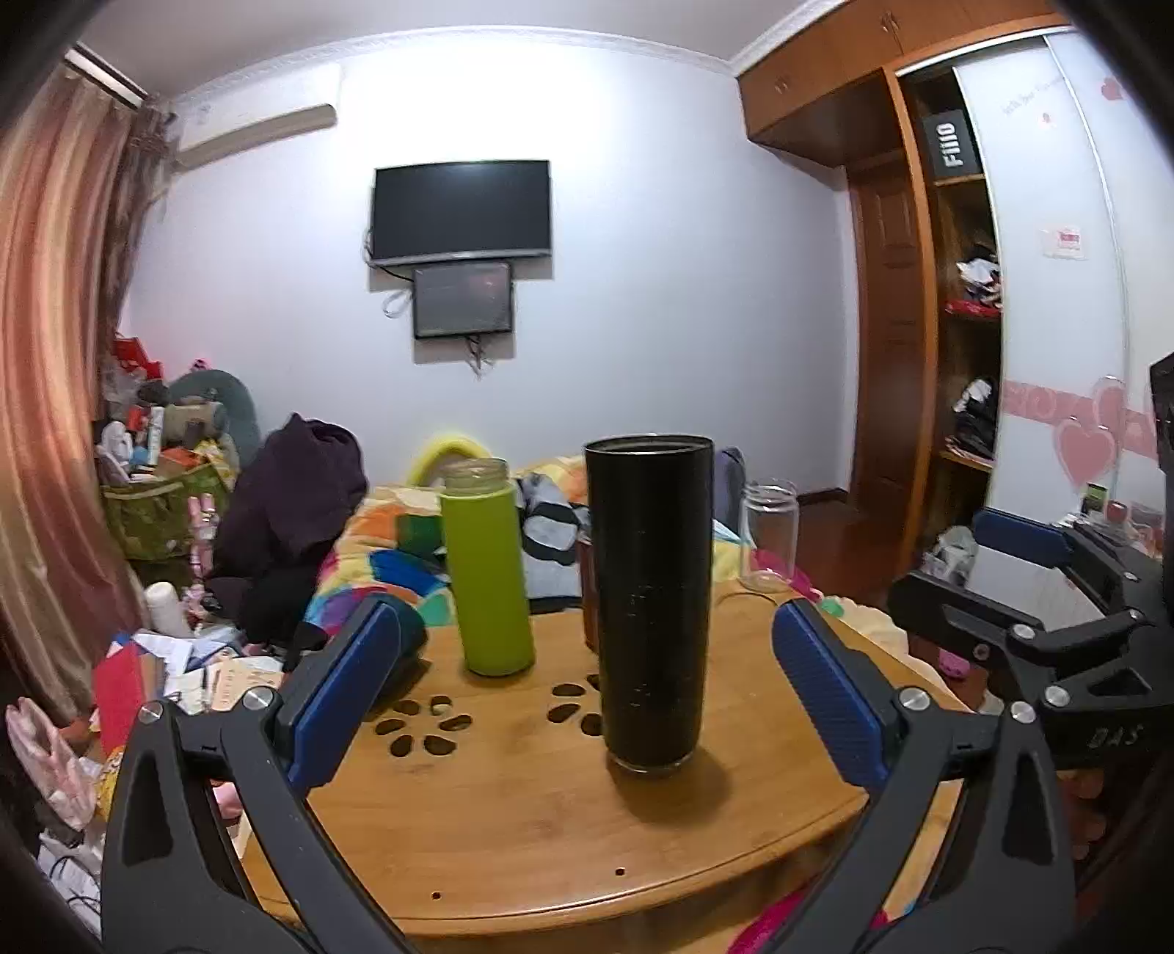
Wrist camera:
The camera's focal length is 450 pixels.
Query: Where in the image do you see the round wooden table, and how far from the camera (in inches)?
Result: 514,823, 8 in
Query: Find a green bottle and give the pixel.
Result: 486,565
